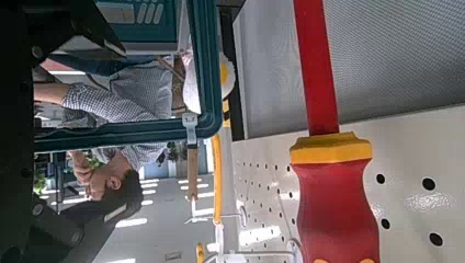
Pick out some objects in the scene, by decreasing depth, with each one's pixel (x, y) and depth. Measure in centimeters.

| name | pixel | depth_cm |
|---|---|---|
| white pegboard | [415, 179] | 13.4 |
| teal plastic crate | [202, 14] | 11.4 |
| red and yellow screwdriver | [337, 224] | 6.7 |

